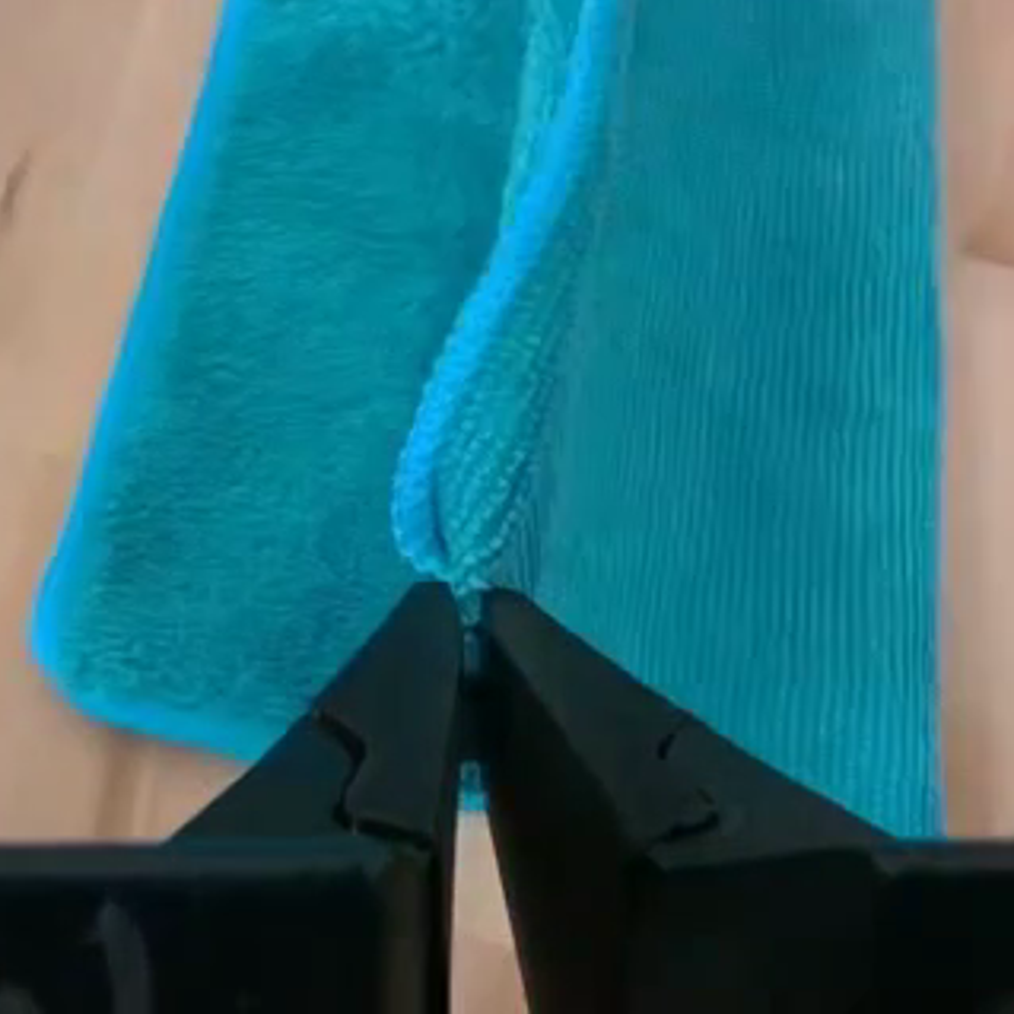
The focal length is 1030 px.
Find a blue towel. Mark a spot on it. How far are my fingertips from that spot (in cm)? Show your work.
Where the fingertips would meet: at (466, 632), depth ≈ 11.0 cm
Blue towel: at (669, 55), depth ≈ 21.2 cm
Ahead = object depth − fingertip depth = 21.2 − 11.0 = 10.2 cm
Right of the fingertips ≈ 5.1 cm
Down from the fingertips ≈ -10.1 cm
Straight-line distance = √(ahead² + right² + down²) = √(10.2² + 5.1² + (-10.1)²) = 15.2 cm
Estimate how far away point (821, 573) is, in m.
0.177
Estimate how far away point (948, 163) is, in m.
0.215
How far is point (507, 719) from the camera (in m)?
0.085
